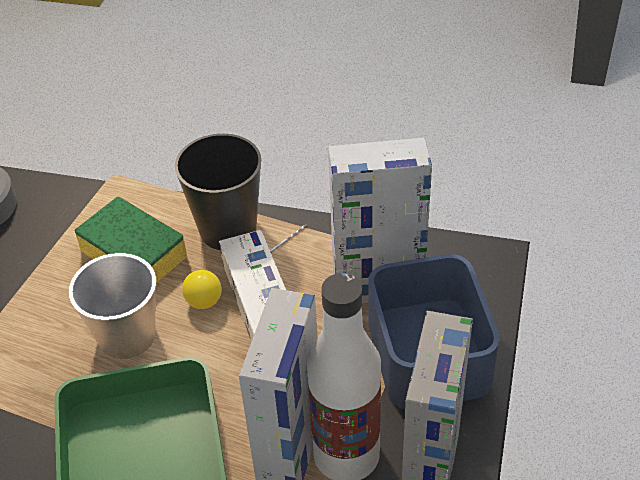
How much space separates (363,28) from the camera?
249.8 cm

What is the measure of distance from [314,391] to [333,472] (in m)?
0.11

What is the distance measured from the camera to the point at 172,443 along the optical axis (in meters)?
0.92

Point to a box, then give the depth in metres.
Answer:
[280, 386], 0.750 metres

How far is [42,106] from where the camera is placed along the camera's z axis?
7.653ft

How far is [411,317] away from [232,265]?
189mm

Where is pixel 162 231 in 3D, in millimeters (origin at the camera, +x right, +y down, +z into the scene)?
(-167, -9, 1058)

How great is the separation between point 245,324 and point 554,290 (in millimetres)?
1036

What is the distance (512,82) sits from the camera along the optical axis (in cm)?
233.2

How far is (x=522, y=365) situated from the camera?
178.6 cm

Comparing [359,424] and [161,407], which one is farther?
[161,407]

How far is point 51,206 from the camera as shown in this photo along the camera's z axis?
1139mm

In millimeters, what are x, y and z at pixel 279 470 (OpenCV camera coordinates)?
(-34, 195, 845)

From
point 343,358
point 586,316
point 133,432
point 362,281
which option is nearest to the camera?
point 343,358

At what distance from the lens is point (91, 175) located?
2.17 metres

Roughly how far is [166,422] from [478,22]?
5.915ft

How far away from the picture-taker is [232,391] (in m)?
0.96

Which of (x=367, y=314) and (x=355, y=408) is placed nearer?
(x=355, y=408)
